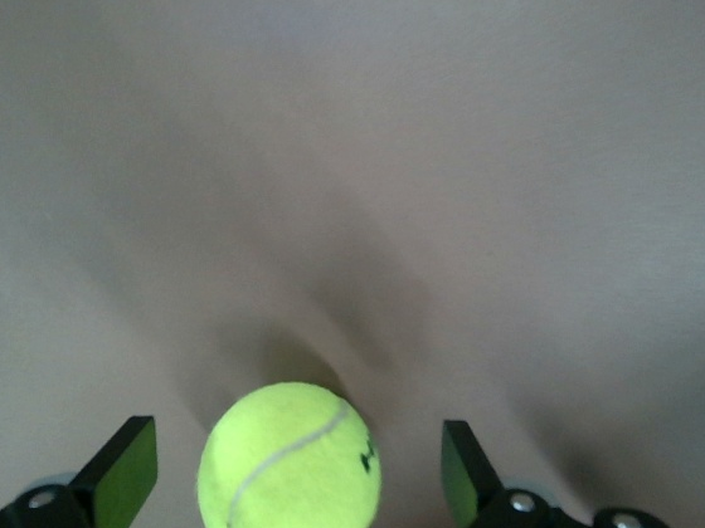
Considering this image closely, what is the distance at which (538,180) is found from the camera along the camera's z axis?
0.17 m

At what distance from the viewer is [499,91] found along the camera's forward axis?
0.17 metres

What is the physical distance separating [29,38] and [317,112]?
0.406 ft

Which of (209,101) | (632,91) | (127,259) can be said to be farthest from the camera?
(127,259)

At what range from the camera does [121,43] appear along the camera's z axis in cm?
18.4

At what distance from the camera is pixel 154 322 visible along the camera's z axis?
8.38 inches

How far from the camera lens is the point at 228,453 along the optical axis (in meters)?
0.16

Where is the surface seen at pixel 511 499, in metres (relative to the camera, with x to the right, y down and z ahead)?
(0.034, 0.051, 0.107)

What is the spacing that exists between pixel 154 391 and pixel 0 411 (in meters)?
0.09

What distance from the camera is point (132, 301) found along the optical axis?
212 mm

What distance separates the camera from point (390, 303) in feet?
0.63

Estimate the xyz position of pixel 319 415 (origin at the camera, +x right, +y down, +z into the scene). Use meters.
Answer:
(-0.012, 0.052, 0.168)

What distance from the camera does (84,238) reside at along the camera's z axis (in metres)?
0.21

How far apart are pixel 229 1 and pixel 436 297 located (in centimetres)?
13.5

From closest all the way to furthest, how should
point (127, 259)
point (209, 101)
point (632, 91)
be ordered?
1. point (632, 91)
2. point (209, 101)
3. point (127, 259)

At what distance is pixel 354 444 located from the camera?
0.17 metres

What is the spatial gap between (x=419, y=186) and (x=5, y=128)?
17.7 cm

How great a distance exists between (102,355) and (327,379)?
10.7cm

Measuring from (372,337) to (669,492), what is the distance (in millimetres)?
130

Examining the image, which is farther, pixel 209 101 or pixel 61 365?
pixel 61 365

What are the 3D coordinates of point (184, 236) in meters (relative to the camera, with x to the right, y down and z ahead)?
(-0.070, -0.011, 0.200)

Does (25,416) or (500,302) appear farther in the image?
(25,416)

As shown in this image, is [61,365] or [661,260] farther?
[61,365]
